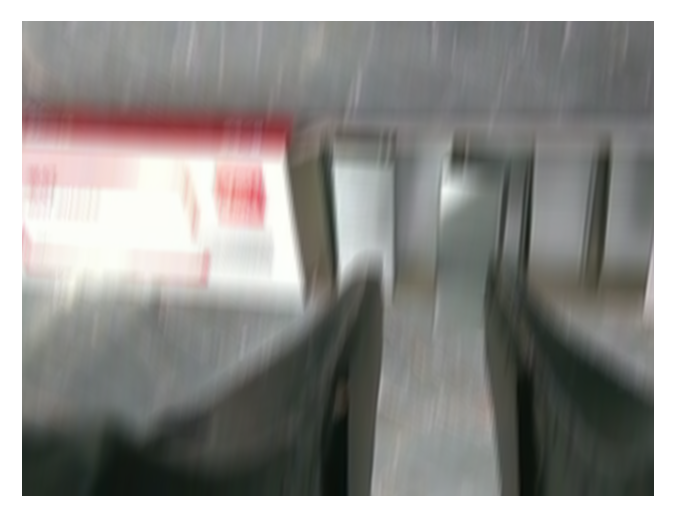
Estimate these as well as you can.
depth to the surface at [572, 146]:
0.142 m
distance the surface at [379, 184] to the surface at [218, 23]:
0.044 m
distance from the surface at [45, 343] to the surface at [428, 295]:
0.110 m
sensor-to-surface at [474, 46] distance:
0.134 m
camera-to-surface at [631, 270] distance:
0.153 m
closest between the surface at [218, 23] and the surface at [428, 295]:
the surface at [218, 23]
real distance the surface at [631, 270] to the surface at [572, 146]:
0.032 m
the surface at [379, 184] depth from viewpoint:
0.152 m
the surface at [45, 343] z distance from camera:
0.217 m
